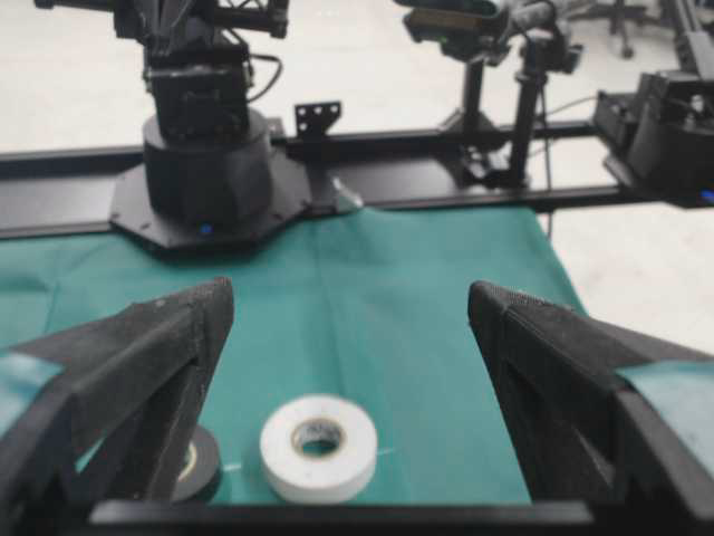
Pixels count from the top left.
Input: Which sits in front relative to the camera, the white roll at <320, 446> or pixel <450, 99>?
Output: the white roll at <320, 446>
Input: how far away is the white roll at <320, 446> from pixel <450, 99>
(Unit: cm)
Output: 248.8 cm
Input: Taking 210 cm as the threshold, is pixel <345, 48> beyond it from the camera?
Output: yep
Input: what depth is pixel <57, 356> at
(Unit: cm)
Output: 10.6 cm
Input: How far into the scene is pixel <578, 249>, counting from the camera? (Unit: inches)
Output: 79.9 in
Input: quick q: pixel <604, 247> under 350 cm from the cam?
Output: yep
